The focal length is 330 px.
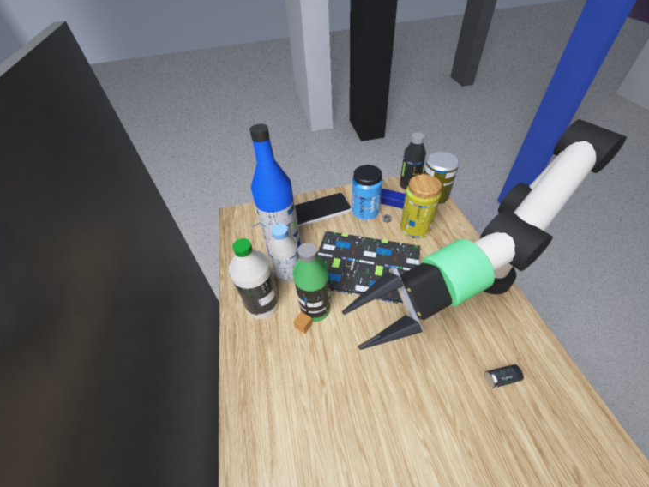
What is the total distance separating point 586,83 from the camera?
4.376ft

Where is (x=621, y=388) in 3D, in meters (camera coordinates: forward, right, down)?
(1.283, 1.147, 0.562)

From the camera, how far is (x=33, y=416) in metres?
0.330

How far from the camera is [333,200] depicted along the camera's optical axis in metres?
0.840

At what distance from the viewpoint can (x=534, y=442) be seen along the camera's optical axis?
1.571ft

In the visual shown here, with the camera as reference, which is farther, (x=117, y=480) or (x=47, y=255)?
(x=117, y=480)

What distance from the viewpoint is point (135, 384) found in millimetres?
528

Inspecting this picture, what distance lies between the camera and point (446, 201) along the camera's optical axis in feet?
2.680

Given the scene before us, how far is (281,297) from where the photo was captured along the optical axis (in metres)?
0.664

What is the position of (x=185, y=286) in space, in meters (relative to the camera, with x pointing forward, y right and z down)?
(0.853, -0.365, 0.114)

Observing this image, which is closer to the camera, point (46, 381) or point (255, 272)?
point (46, 381)

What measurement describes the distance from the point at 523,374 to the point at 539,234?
10.34 inches

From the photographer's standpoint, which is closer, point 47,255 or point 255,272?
point 47,255

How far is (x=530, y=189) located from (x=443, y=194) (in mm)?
287

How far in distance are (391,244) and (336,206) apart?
18.3 cm

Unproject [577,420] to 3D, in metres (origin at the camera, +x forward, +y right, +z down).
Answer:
(0.495, 0.377, 0.264)

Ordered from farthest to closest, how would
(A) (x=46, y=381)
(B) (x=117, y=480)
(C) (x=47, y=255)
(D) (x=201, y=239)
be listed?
(D) (x=201, y=239) → (B) (x=117, y=480) → (C) (x=47, y=255) → (A) (x=46, y=381)

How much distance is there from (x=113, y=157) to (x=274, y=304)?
16.01 inches

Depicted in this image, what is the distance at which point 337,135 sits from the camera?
2627 mm

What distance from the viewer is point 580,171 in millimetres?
463

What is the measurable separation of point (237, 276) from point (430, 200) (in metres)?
0.403

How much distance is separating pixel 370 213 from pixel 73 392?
0.616 meters

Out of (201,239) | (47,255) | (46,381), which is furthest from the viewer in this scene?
(201,239)
